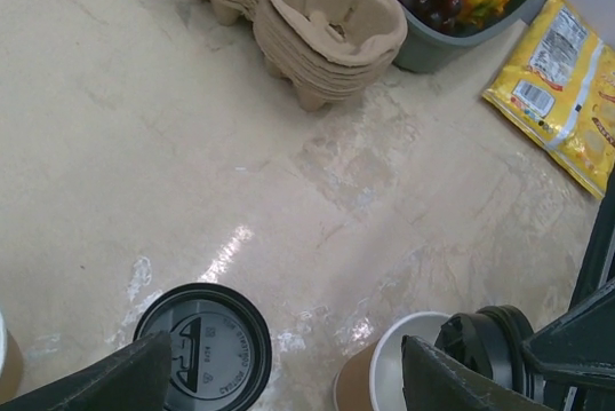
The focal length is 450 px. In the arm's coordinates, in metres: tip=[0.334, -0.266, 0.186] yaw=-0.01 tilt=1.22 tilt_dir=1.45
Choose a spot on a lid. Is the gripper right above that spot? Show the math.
Lid: at (218, 332)
Where the gripper would land: (224, 395)
Gap right in the picture: about -0.006 m
Gap up in the picture: about 0.042 m
Picture right, in the arm's axes = (cos(yaw), sin(yaw)) = (cos(-0.01), sin(-0.01)) = (1.000, -0.010)
Picture up, in the arm's axes = (-sin(yaw), cos(yaw)) = (0.010, 1.000)
Move = gap right * picture right + gap up * picture up = -0.006 * (1.000, -0.010) + 0.042 * (0.010, 1.000) = (-0.006, 0.042) m
Goal = tip + move = (0.334, -0.266) + (-0.006, 0.042) = (0.328, -0.224) m
Distance to move = sqrt((-0.006)^2 + 0.042^2) = 0.042 m
Lined up (within 0.02 m)? 0.042 >= 0.02, so no
